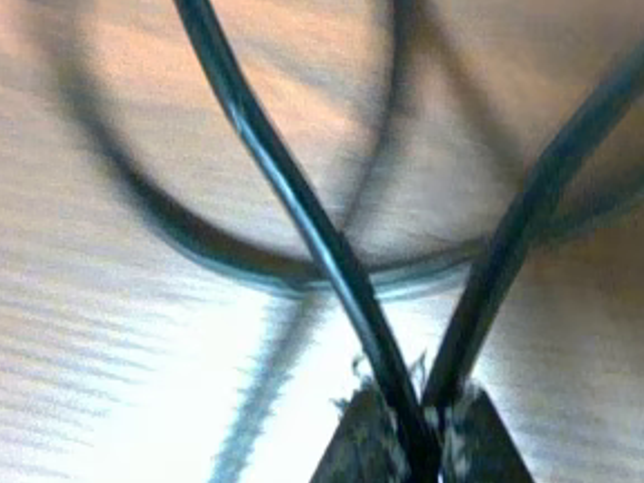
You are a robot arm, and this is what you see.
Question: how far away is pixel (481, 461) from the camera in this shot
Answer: About 7.4 centimetres.

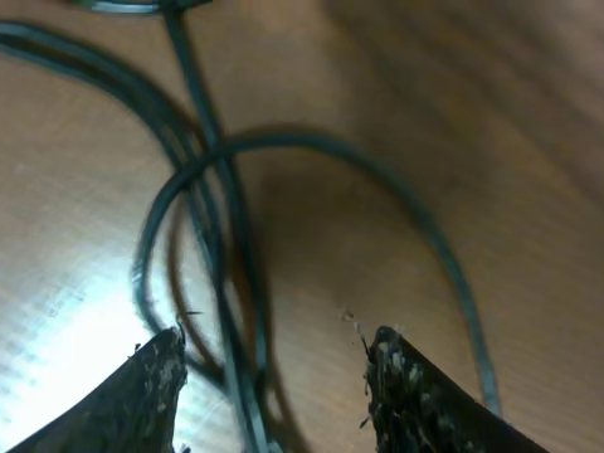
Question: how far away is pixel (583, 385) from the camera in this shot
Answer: About 17.3 centimetres.

